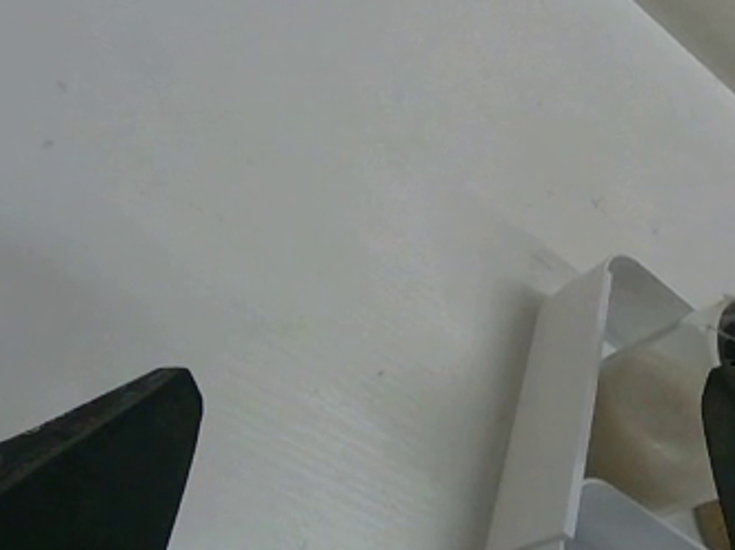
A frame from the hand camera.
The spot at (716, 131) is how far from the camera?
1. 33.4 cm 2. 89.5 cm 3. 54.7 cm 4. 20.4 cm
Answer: 3
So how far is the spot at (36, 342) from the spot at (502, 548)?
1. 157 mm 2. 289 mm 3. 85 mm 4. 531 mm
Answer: 1
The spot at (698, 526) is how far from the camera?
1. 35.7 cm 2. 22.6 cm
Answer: 1
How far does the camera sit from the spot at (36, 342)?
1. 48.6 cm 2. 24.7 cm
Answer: 2
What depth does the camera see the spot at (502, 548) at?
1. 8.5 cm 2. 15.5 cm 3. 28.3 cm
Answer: 3
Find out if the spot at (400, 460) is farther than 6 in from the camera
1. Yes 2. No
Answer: 1
